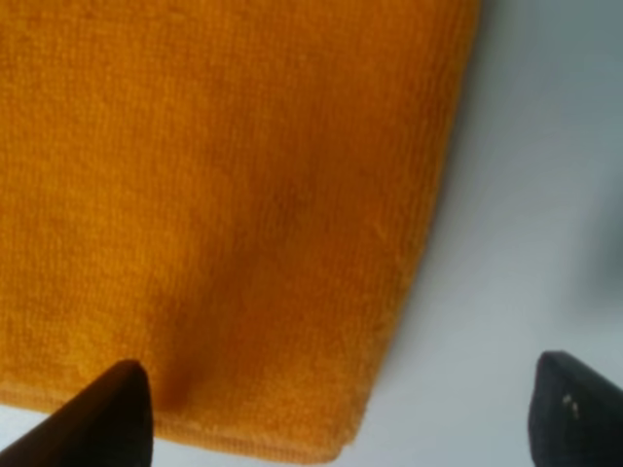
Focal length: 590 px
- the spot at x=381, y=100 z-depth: 116 millimetres
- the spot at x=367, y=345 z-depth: 133 millimetres
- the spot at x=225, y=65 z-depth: 114 millimetres
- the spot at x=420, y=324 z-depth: 145 millimetres
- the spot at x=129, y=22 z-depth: 111 millimetres
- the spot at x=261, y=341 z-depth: 132 millimetres
